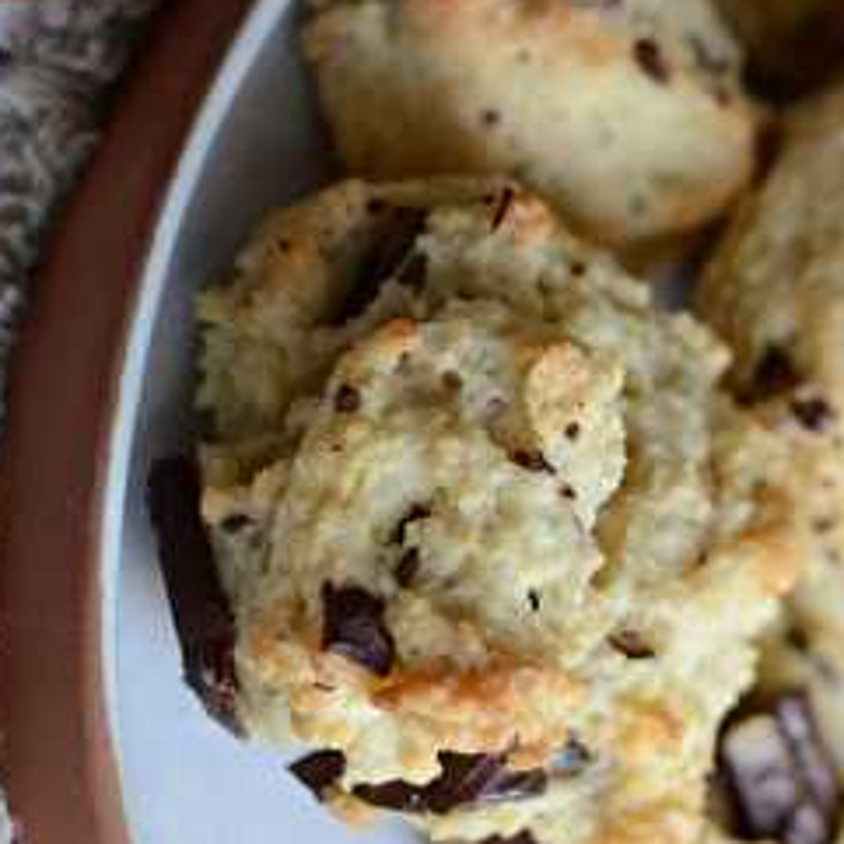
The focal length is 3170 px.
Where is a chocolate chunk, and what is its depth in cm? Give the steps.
Pixel: (194, 590)
Edge pixels: (166, 460), (225, 726)
Size in pixels = √((225 − 166)² + (726 − 460)²) = 272 px
Physical size ≈ 2.3 cm
Distance = focal length × physical size ÷ size in pixels = 3170 × 2.3 ÷ 272 = 26.8 cm
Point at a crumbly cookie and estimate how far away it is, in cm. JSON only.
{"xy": [481, 523], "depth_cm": 26.6}
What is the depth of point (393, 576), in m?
0.265
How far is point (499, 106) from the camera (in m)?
0.293
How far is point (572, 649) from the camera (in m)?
0.269
